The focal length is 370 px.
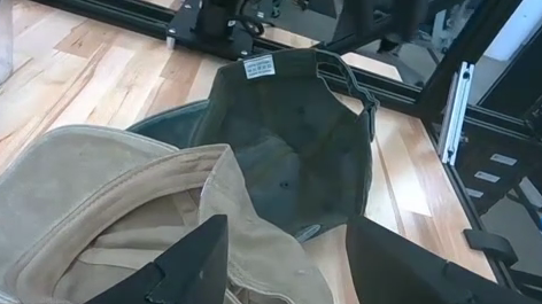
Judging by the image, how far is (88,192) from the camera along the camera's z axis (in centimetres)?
27.5

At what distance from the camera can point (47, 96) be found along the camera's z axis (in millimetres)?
387

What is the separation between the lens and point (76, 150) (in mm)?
288

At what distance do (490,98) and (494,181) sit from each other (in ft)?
7.836

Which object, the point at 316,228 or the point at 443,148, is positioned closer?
the point at 316,228

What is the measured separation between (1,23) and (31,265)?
0.263 meters

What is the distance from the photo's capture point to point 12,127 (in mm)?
339

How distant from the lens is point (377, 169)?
476mm

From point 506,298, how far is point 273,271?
6.43 inches

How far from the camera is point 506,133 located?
0.631m

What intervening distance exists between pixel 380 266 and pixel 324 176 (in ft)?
0.985

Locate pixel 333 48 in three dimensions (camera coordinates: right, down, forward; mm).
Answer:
(91, -151, 558)

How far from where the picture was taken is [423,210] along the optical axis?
1.443 ft

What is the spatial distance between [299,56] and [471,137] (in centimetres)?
38.7

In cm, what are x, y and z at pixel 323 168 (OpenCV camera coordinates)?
(5.4, 1.7, 39.1)

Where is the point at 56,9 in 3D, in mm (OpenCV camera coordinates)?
(-311, -207, 533)

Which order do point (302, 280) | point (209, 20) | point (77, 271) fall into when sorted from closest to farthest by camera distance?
point (302, 280)
point (77, 271)
point (209, 20)

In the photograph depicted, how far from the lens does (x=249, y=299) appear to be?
0.610ft

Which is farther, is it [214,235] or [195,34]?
[195,34]

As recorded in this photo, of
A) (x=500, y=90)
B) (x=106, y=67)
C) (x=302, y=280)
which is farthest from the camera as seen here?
(x=500, y=90)

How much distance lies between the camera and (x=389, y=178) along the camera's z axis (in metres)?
0.469

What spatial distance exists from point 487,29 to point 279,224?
419 millimetres
